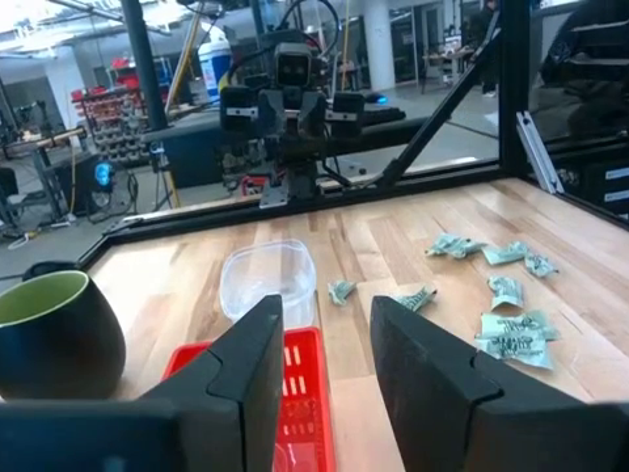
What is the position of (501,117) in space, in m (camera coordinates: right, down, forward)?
(0.267, -0.170, 0.625)

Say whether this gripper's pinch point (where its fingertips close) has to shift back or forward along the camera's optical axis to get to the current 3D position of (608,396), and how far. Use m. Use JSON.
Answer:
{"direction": "forward", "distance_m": 0.138}

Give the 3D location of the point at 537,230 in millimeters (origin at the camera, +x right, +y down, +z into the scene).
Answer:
(216, -6, 423)

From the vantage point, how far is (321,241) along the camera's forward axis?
1.547ft

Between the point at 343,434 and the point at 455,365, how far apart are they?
0.20 meters

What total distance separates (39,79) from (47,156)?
611 millimetres

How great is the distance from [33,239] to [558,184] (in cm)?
314.9

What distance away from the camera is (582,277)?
348 mm

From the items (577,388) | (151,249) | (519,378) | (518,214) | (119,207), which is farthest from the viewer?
(119,207)

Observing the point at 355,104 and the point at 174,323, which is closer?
the point at 174,323

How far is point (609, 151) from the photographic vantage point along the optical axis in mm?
654

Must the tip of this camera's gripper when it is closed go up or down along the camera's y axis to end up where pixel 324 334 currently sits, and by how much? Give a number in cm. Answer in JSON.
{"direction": "down", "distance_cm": 5.6}

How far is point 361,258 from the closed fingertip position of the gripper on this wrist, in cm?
31.7

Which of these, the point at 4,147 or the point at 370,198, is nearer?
the point at 370,198

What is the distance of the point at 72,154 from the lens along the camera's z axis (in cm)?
310.1

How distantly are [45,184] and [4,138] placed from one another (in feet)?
1.76

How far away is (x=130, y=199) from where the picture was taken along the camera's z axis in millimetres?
3135

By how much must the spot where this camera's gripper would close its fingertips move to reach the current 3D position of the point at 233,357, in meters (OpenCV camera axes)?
(-0.017, 0.000, -0.039)

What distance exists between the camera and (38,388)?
0.967ft

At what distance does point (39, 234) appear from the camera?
2.87 meters

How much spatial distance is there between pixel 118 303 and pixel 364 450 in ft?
1.01

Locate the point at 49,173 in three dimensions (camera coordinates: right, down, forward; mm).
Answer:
(-2008, -471, 3079)

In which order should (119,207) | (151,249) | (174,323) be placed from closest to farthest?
(174,323), (151,249), (119,207)

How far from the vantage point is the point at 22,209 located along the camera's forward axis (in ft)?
10.82

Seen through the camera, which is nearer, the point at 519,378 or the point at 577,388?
the point at 519,378

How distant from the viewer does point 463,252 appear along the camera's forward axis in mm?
402

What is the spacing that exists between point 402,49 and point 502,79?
3.04 meters
